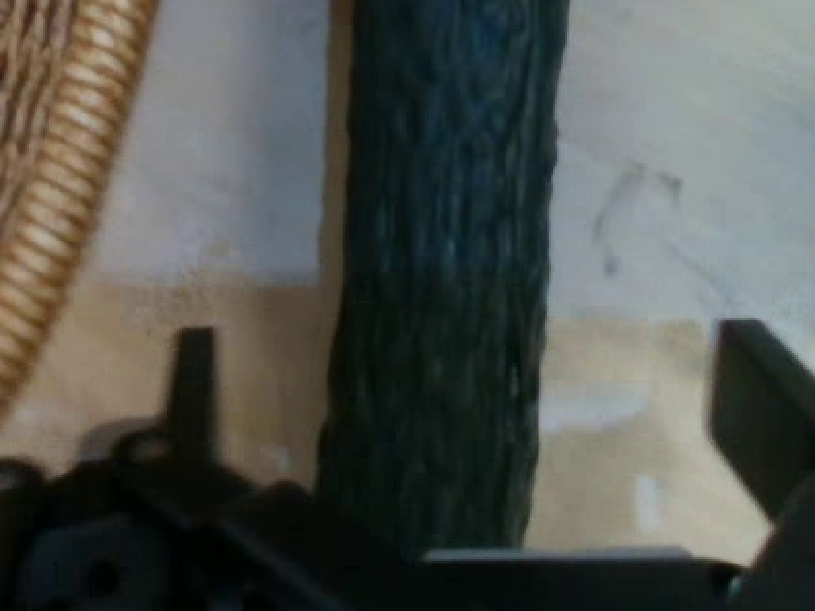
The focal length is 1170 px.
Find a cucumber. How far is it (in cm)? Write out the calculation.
Pixel: (427, 454)
Opposite edges: (350, 115), (555, 130)
Span in the image = √((555 − 350)² + (130 − 115)²) = 206 px
Physical span ≈ 3.3 cm
Distance from the camera = focal length × physical span / span in the image = 1170 × 3.3 / 206 = 18.7 cm
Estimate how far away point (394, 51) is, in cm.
18.8
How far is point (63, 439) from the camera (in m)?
0.223
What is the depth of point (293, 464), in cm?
21.5
